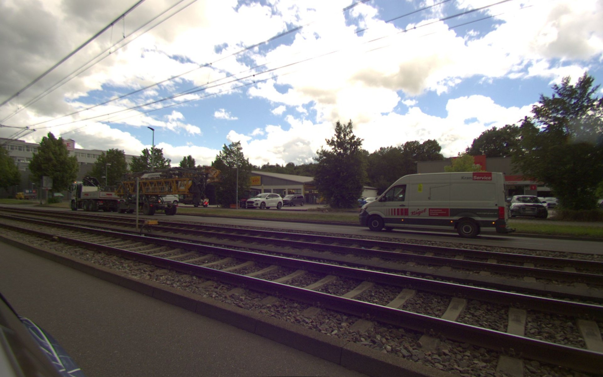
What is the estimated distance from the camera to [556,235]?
12.5m

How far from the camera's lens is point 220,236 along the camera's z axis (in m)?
10.4

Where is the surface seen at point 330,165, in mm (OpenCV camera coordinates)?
(2760, -1780, 25725)

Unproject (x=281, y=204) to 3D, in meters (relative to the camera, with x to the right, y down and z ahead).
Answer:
(-1.69, 1.78, 33.65)

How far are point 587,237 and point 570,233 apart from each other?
21.1 inches

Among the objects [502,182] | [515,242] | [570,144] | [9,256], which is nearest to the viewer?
[9,256]

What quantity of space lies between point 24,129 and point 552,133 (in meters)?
41.3

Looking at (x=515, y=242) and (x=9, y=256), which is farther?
(x=515, y=242)

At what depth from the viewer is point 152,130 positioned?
31.9m

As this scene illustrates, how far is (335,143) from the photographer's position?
25786 millimetres

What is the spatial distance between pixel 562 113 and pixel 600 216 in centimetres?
612

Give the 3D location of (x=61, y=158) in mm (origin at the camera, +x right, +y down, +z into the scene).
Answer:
(-39782, -4826, 52984)

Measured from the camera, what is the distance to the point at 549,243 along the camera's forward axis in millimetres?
10162

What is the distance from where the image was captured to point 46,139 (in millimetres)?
53968

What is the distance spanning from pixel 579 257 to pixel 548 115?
51.5 ft

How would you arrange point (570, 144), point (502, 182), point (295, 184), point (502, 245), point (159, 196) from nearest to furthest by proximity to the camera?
1. point (502, 245)
2. point (502, 182)
3. point (570, 144)
4. point (159, 196)
5. point (295, 184)

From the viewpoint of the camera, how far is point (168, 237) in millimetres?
9968

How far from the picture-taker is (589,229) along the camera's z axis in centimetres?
1332

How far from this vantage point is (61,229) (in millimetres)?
13173

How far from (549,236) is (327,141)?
56.3 ft

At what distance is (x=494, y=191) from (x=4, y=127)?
35.8 metres

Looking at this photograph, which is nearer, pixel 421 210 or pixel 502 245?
pixel 502 245

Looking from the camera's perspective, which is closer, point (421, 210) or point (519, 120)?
point (421, 210)
